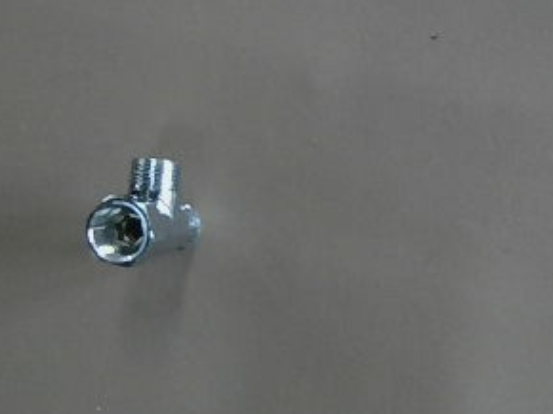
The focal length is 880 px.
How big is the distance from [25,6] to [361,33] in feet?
0.49

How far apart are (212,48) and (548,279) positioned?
0.555 ft

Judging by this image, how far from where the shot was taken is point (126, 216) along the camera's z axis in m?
0.34

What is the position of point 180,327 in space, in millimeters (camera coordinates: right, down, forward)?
(-40, 51, 385)

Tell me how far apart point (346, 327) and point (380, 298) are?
0.74 inches

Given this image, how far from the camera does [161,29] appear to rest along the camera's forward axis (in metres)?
0.38

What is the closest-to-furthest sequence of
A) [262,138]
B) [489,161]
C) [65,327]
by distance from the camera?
1. [489,161]
2. [262,138]
3. [65,327]

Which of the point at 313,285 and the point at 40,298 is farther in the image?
the point at 40,298

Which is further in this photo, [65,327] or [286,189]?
[65,327]

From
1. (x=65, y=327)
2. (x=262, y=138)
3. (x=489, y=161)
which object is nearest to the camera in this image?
(x=489, y=161)

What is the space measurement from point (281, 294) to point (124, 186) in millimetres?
82

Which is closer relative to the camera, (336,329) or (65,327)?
(336,329)

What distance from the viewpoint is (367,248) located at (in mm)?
363

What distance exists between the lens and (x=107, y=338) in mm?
393

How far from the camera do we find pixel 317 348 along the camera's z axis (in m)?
0.37

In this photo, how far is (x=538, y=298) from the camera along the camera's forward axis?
346 millimetres

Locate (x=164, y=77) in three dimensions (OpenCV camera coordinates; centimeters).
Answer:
(-4.7, -5.5, 38.3)

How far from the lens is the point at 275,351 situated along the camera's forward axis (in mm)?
375

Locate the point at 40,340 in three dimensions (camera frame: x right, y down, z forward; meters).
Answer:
(-0.100, 0.057, 0.401)

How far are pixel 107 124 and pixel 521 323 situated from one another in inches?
7.61

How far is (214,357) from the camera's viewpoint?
1.252 feet

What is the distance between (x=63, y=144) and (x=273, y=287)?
0.11 meters

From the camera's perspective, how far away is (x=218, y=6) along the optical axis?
0.38 meters
